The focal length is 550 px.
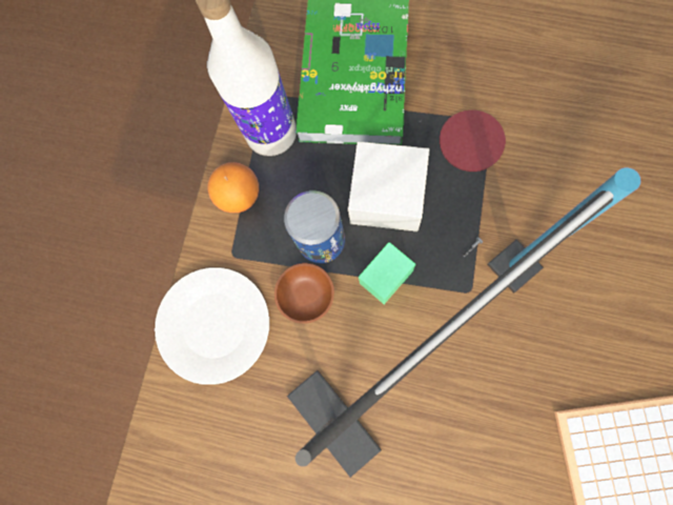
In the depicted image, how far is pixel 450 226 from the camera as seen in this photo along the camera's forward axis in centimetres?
76.3

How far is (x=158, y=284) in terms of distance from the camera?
66.09 inches

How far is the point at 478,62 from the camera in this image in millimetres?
812

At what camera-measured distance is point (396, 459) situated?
0.705 metres

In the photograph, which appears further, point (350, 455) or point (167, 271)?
point (167, 271)

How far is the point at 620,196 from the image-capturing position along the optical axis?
0.415 m

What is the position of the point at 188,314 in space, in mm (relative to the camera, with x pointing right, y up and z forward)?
(-203, -85, 760)

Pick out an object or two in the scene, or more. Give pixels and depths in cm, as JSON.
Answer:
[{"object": "block", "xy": [386, 273], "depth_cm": 70.4}, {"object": "bowl", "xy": [304, 294], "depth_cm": 75.4}, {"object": "bottle", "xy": [248, 80], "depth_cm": 61.3}, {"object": "coaster", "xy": [472, 140], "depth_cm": 78.3}]

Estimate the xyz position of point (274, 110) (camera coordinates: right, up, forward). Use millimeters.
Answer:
(-77, 177, 693)

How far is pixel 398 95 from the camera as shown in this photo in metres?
0.776

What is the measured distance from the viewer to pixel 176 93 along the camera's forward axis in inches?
71.31

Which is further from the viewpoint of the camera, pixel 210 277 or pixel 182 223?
pixel 182 223

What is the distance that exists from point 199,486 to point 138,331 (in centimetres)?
102.7

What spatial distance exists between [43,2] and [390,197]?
181.8 centimetres

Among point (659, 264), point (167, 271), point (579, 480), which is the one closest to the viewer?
point (579, 480)

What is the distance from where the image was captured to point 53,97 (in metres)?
1.841

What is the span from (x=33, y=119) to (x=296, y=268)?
1.514 m

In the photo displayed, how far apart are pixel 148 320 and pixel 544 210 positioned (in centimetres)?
126.3
